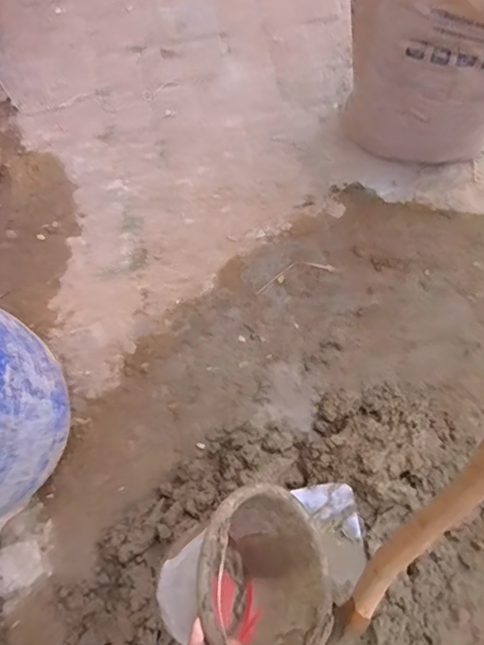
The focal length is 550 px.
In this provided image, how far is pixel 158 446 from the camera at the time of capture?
118.2 centimetres

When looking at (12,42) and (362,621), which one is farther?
(12,42)

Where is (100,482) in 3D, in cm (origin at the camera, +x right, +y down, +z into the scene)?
(-29.9, 34.0, 115.3)

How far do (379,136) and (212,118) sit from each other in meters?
0.396

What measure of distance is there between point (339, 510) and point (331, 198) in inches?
28.43

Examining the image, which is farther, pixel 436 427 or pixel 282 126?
pixel 282 126

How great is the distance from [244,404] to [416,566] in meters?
0.485

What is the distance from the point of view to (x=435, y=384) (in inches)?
49.71

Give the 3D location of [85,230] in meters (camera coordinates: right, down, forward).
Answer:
(-0.351, -0.203, 1.265)

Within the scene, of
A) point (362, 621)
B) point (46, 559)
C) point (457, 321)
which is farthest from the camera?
point (457, 321)

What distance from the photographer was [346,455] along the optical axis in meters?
1.073

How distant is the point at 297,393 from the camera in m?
1.206

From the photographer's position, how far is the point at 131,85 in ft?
4.401

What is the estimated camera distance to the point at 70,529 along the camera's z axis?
112.5 cm

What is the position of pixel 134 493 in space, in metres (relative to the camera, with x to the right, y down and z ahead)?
(-0.227, 0.364, 1.149)

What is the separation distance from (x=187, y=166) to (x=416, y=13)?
0.582 metres

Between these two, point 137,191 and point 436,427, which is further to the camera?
point 137,191

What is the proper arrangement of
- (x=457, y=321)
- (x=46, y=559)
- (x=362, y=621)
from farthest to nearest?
(x=457, y=321)
(x=46, y=559)
(x=362, y=621)

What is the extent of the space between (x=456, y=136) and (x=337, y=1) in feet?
1.649

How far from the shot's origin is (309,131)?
1.352 metres

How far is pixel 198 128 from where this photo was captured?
1.346m

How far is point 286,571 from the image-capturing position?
820 mm

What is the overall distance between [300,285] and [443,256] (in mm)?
353
